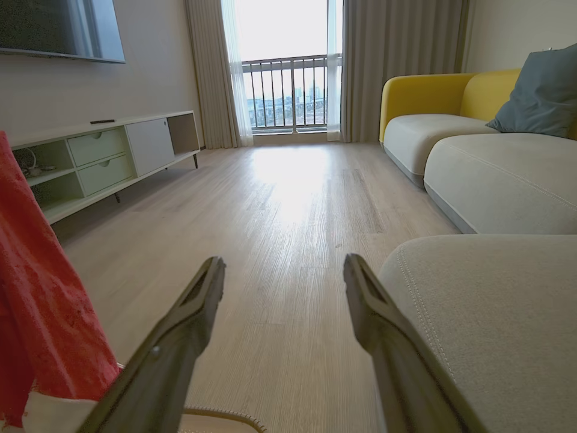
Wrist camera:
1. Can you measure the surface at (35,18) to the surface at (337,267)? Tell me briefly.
About 1.87 m.
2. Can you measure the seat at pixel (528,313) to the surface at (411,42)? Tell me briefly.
About 3.27 m.
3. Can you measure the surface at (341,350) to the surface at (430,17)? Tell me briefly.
About 3.24 m.
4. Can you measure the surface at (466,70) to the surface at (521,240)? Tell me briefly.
About 3.02 m.
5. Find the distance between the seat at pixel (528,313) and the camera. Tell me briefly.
0.32 m.
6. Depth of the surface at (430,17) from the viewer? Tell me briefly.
Around 2.78 m.
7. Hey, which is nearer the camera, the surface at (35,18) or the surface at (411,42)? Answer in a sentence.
The surface at (35,18) is nearer.
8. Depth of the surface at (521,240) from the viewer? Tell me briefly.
About 0.47 m.
